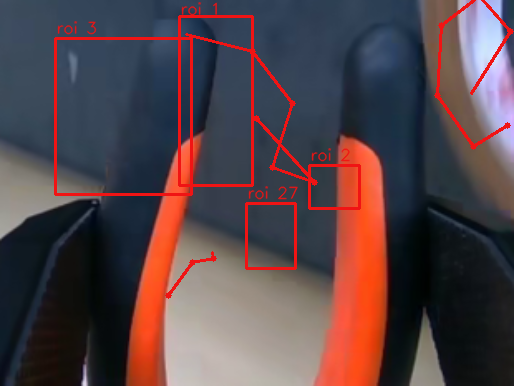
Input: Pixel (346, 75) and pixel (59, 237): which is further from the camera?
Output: Pixel (346, 75)
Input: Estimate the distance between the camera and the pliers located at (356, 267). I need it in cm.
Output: 8.6 centimeters
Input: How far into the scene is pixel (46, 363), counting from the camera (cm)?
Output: 6.6 centimeters
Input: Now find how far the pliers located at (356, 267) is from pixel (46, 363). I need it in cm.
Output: 4.4 centimeters
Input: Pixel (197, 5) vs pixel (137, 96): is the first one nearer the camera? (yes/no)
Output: No
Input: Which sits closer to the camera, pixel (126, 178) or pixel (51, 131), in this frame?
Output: Pixel (126, 178)
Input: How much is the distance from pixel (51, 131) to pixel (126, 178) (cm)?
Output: 22.5 centimeters
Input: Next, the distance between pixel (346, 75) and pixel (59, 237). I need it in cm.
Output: 5.5 centimeters
